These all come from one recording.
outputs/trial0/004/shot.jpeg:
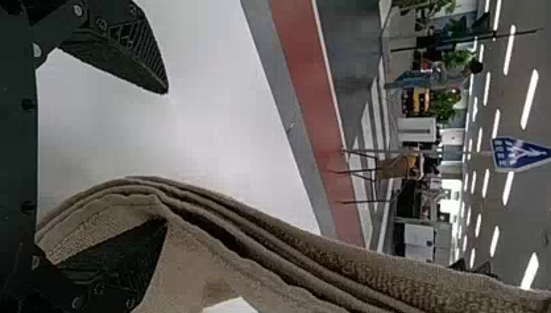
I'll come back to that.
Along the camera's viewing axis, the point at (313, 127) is 2.71 meters out.
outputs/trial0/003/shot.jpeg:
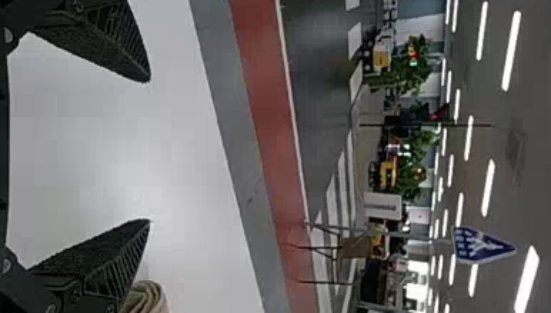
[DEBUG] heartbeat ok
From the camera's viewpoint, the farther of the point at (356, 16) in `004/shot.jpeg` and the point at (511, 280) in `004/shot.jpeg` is the point at (511, 280) in `004/shot.jpeg`.
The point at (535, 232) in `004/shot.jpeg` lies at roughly 4.67 meters from the camera.
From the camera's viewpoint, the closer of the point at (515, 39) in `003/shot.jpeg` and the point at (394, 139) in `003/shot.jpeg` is the point at (515, 39) in `003/shot.jpeg`.
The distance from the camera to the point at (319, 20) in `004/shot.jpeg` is 2.82 meters.
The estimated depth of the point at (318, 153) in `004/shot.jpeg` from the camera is 2.86 meters.
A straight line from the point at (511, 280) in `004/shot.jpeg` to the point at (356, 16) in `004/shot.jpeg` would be 5.83 meters long.
